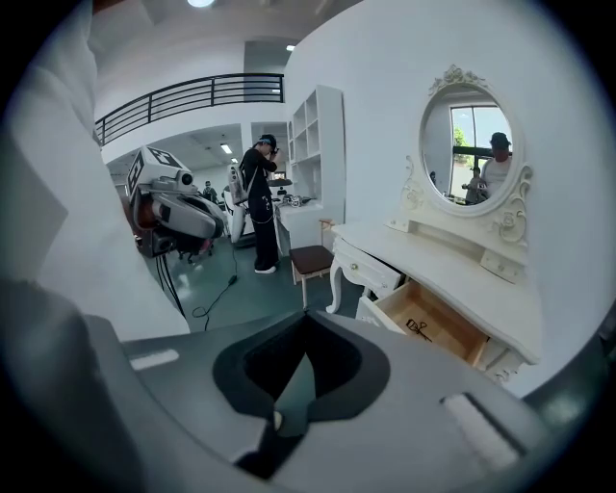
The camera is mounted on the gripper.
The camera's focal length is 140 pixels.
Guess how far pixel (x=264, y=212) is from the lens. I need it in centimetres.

161.3

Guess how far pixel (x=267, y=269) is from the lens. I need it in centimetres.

183.9

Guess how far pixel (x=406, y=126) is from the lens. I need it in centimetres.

65.3

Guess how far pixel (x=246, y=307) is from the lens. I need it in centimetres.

131.5

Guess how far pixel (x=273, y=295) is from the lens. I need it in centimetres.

147.7

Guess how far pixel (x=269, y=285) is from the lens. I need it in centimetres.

162.5

